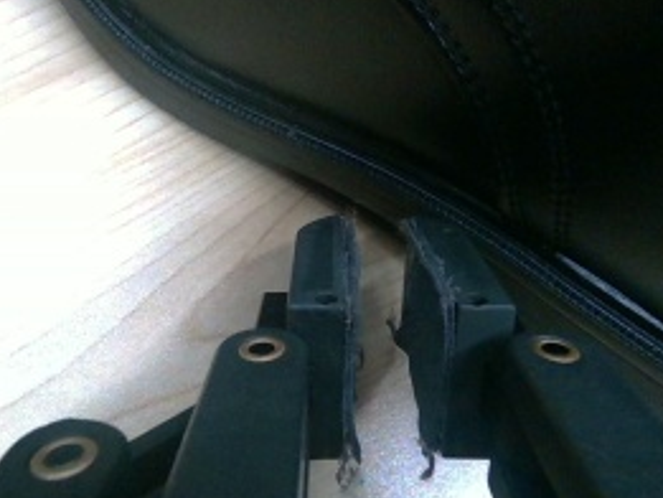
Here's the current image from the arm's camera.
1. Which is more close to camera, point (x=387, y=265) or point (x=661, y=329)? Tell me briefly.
Point (x=661, y=329).
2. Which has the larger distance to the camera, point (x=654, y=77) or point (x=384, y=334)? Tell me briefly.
Point (x=384, y=334) sits farther back.
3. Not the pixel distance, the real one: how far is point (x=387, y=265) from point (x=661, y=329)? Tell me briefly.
Straight line: 5.3 cm.
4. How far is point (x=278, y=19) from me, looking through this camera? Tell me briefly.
Its depth is about 9.7 cm.
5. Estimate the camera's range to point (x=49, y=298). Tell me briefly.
Estimated at 11.0 cm.
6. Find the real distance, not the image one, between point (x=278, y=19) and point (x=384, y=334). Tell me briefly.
Roughly 6.1 cm.
